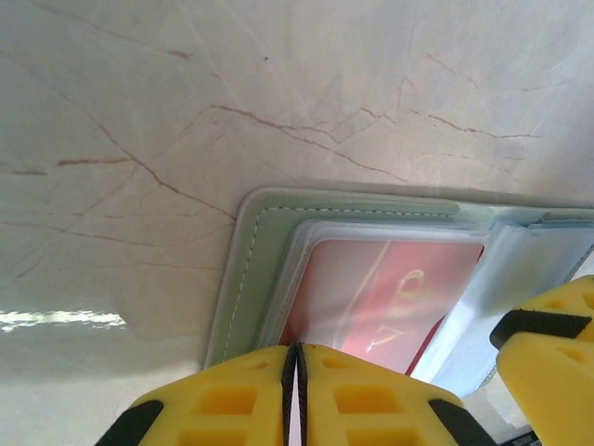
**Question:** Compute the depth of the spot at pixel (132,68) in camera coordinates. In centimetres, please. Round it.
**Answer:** About 5 centimetres from the camera.

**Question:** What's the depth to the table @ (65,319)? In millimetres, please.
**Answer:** Maybe 68 millimetres.

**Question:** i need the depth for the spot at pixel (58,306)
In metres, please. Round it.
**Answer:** 0.07 metres from the camera.

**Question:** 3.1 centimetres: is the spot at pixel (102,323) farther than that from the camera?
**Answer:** Yes.

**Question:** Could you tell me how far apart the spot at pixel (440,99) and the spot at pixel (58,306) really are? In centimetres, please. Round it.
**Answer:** roughly 8 centimetres

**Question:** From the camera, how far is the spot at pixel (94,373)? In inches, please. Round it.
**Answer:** Depth: 3 inches.

